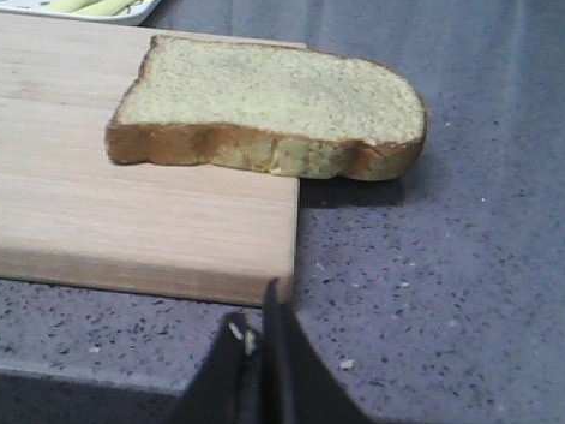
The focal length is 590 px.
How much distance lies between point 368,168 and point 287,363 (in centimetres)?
17.6

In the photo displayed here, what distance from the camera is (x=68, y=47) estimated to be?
353 mm

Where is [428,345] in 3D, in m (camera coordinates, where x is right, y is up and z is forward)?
(0.049, -0.044, 0.203)

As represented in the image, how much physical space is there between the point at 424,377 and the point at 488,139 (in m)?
0.192

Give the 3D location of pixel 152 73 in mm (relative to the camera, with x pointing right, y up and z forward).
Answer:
(-65, 69, 291)

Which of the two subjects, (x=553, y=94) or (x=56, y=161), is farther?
(x=553, y=94)

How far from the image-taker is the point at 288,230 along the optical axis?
0.222 metres

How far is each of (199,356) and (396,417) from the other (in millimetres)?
61

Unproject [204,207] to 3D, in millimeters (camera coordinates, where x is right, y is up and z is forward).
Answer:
(-31, 2, 229)

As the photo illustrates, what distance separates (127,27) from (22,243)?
0.238 metres

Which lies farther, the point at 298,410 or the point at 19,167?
the point at 19,167

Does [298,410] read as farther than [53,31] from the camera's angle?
No

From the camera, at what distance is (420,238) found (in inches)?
10.02

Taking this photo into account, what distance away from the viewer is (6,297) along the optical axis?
0.648ft

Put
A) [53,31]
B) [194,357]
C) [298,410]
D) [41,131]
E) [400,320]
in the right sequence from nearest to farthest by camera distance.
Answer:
1. [298,410]
2. [194,357]
3. [400,320]
4. [41,131]
5. [53,31]

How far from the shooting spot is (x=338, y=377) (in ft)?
0.613

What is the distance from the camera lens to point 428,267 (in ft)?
0.782

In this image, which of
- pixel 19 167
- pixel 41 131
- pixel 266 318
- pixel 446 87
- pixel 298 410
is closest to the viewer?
pixel 298 410

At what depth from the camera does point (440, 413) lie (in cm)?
18.1

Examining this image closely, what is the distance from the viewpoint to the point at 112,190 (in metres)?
0.232

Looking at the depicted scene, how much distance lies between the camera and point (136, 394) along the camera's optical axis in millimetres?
176

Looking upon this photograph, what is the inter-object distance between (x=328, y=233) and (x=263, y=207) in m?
0.034
